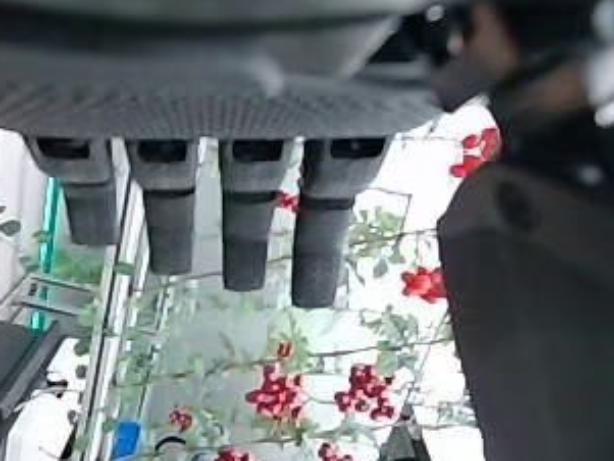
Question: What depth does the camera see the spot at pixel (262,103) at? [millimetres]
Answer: Around 76 mm.

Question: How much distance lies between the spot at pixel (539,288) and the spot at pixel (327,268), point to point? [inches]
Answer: Around 3.4 in.

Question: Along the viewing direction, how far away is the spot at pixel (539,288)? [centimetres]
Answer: Around 7.8 cm.

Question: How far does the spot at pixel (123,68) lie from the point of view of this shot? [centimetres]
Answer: Around 6.3 cm.

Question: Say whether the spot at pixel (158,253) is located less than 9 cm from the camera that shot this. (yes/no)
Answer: No.

